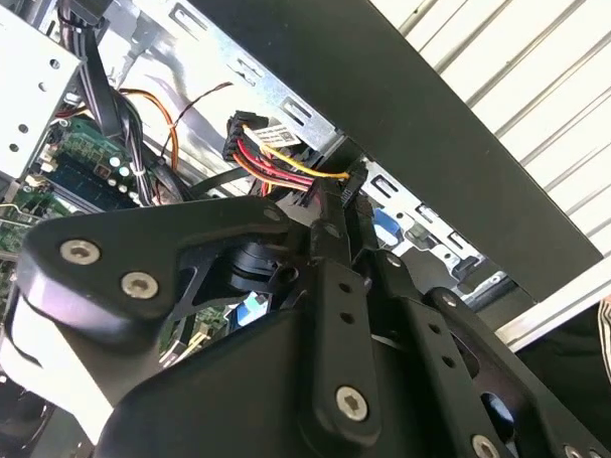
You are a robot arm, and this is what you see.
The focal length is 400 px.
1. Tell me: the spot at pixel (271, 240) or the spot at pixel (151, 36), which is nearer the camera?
spot at pixel (271, 240)
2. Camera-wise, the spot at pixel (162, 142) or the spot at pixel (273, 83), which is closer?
spot at pixel (273, 83)
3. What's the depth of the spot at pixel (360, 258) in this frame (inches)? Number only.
5
